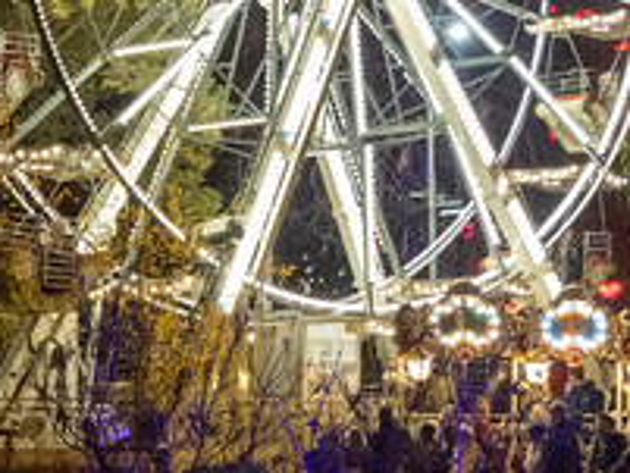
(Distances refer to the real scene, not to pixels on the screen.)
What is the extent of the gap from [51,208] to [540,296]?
6.12 meters

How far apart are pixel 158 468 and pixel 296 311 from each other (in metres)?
19.4

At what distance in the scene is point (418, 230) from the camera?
1974 inches

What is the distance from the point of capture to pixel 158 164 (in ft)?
82.2

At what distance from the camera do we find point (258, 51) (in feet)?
149

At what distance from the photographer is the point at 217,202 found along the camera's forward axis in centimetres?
3224

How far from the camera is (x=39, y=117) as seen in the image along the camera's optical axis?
25.8m

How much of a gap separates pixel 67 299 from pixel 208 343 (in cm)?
394

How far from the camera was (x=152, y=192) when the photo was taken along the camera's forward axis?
81.0 ft

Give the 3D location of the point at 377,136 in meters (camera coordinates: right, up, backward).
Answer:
(0.71, 1.14, -27.45)

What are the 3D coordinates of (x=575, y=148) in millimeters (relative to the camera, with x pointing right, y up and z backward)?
(3158, 1073, -29560)

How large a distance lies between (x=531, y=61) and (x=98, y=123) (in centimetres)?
596

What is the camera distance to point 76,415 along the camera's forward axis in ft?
34.5

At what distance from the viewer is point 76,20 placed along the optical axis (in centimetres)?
2888

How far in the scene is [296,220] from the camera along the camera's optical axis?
1873 inches

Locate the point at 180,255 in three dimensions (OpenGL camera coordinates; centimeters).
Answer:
(-156, -22, -2790)
